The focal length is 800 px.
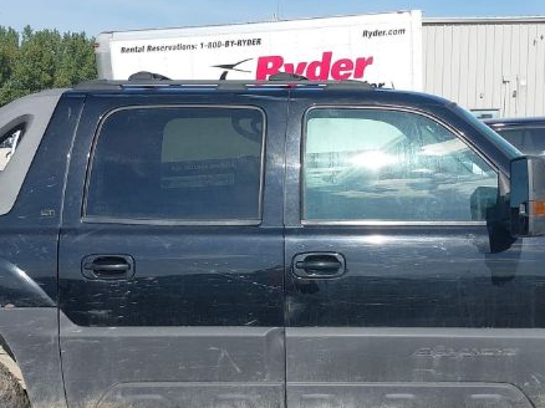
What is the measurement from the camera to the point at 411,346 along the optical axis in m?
3.47

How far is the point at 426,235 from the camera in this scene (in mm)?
3497

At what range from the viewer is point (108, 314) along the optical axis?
348 cm

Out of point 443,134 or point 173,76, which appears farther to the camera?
point 173,76

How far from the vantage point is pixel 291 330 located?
3.48 meters

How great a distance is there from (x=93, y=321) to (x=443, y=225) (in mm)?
1601

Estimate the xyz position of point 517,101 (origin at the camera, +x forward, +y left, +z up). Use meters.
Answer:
(23.46, -7.09, 2.96)

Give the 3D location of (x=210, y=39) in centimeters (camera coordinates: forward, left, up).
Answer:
(1385, 106, 281)

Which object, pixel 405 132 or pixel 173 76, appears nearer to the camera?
pixel 405 132

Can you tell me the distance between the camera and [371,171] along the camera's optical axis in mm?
3616

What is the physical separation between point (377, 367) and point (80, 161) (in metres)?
1.63

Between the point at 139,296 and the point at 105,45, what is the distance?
1133 cm

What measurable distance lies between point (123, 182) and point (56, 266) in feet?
1.60

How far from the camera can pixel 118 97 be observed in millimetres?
3763

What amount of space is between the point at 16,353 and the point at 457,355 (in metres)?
1.96

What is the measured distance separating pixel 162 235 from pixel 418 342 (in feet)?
4.01

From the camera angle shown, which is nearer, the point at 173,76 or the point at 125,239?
the point at 125,239

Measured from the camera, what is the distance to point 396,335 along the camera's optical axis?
3.47 metres

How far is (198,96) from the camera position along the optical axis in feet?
12.3

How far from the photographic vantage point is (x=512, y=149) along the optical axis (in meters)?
3.72

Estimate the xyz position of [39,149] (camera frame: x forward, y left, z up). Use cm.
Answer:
(367, 107, 25)
